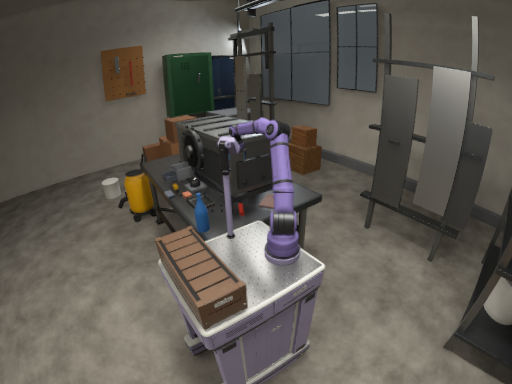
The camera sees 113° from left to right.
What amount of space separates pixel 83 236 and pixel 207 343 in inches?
121.31

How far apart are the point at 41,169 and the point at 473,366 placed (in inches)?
305.66

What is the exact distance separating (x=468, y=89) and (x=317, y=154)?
10.870 feet

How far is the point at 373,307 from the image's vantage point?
200.5 centimetres

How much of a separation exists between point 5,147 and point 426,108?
8473 mm

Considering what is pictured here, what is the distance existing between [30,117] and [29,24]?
2.142 m

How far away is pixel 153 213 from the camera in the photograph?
3515 mm

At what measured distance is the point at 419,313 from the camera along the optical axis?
1.846 m

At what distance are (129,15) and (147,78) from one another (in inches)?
66.04

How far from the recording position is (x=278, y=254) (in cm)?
124.6

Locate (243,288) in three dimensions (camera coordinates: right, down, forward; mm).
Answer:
(-48, 372, 953)

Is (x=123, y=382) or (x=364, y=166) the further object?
(x=364, y=166)

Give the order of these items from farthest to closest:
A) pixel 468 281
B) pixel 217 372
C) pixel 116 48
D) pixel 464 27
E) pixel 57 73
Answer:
pixel 116 48 → pixel 57 73 → pixel 464 27 → pixel 468 281 → pixel 217 372

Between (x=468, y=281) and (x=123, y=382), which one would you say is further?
(x=468, y=281)

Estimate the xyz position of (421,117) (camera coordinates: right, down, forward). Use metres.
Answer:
(2.788, -1.255, 3.632)

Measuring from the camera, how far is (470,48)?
8.224ft

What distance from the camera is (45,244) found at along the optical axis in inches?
111.04

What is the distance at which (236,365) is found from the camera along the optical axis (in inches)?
43.86

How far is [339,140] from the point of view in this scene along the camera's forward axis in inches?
207.75

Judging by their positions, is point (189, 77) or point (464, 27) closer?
point (464, 27)

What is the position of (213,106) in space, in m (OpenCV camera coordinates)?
(-1.088, -2.189, 6.341)

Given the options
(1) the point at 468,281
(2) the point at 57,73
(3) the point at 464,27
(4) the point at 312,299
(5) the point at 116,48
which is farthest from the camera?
(5) the point at 116,48

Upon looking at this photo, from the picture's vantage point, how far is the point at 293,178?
466.6 cm
